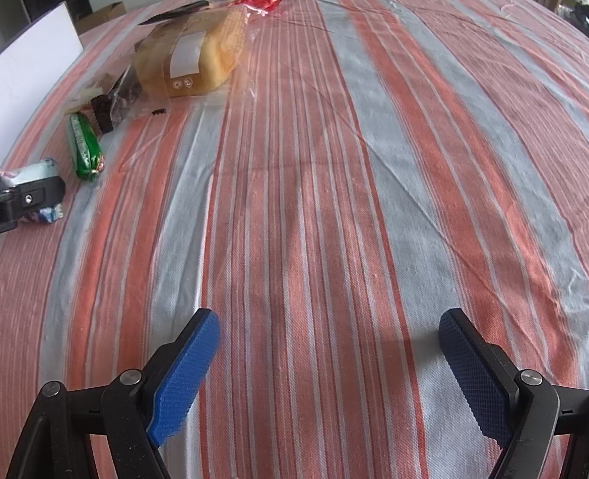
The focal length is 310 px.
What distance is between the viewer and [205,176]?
16.4 centimetres

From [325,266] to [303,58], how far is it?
7.12 inches

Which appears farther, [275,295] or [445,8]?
[445,8]

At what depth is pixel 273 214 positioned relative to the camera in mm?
146

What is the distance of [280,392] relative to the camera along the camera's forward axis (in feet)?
0.348

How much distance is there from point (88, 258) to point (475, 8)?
51.8 cm

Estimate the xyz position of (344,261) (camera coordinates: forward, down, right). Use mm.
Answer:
(130, 9, 21)

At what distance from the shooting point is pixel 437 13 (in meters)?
0.268

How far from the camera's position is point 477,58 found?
21.0 cm

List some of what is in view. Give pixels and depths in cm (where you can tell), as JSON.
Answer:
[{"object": "white packet", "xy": [28, 172]}, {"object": "green stick", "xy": [85, 144], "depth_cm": 17.2}, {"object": "loaf", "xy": [193, 56], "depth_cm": 16.7}]

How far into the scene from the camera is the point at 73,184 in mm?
179

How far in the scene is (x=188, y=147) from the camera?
17.7cm

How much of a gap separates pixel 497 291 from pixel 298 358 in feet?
0.294

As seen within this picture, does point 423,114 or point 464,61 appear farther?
point 464,61

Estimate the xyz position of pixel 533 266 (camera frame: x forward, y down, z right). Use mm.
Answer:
(115, 14, 112)

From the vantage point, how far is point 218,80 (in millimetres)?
197

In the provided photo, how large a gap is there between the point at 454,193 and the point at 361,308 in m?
0.077

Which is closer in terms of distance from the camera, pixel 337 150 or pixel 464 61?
pixel 337 150
